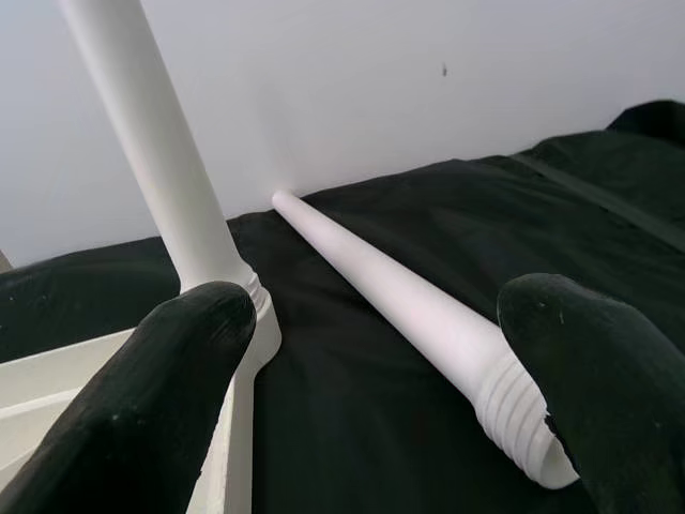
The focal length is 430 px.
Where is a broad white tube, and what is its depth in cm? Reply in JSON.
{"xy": [110, 29], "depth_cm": 20.0}
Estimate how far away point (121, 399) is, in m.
0.06
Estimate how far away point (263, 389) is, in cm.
24.1
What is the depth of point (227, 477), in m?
0.18
